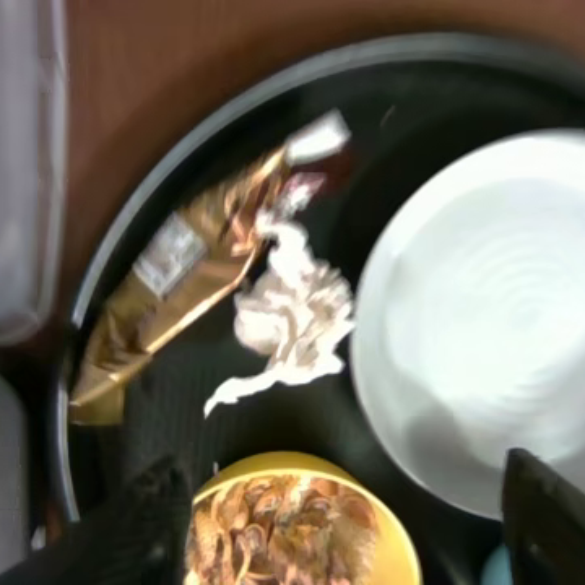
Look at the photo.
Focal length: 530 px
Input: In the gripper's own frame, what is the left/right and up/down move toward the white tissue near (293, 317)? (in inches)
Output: 0.9 inches left and 1.3 inches down
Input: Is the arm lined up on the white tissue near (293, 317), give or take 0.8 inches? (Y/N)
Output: N
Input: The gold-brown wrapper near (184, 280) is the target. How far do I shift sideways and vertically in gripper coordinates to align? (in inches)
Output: 2.8 inches left and 0.8 inches down
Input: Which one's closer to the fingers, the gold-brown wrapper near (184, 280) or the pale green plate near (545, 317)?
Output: The gold-brown wrapper
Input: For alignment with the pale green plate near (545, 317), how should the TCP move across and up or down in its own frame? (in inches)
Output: 3.9 inches right and 2.2 inches down
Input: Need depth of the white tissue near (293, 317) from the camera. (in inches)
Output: ~8.7 inches
